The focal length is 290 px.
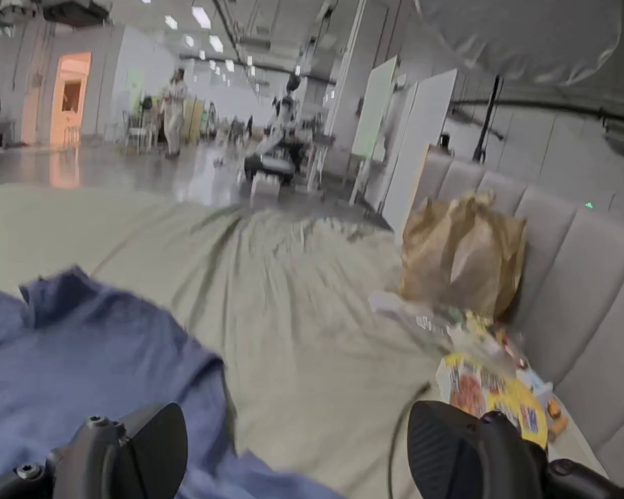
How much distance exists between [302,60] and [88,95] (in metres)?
5.121

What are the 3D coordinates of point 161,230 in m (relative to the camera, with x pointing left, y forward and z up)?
(0.361, 0.627, 0.051)

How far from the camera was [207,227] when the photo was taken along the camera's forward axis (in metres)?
0.717

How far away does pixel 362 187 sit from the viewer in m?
4.348

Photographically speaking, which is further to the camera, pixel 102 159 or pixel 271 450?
pixel 102 159

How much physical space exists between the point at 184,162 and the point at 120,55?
3618mm

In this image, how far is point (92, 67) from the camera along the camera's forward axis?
440.4 cm

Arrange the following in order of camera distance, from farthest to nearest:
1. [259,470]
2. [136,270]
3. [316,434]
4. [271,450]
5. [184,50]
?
1. [184,50]
2. [136,270]
3. [316,434]
4. [271,450]
5. [259,470]

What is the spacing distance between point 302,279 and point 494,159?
889.7cm

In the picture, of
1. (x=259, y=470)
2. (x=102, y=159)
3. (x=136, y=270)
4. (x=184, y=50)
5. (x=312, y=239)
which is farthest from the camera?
(x=184, y=50)

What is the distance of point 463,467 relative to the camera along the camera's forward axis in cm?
5.8

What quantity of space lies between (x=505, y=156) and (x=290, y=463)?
9037mm

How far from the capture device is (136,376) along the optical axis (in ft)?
0.854

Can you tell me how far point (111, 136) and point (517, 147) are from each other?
33.146 feet

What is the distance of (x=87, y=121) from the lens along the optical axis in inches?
191.11

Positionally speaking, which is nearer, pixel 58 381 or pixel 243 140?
pixel 58 381

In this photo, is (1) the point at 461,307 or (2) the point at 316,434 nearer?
(2) the point at 316,434

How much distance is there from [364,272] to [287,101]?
3.515 m

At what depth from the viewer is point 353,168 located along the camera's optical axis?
16.916ft

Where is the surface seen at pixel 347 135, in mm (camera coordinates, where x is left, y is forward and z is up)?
(-705, 5324, 2239)

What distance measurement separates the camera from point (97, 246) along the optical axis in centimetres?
48.7

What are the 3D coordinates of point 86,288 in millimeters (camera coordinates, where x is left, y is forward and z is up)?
(333, 334, -50)

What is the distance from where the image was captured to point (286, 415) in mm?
281
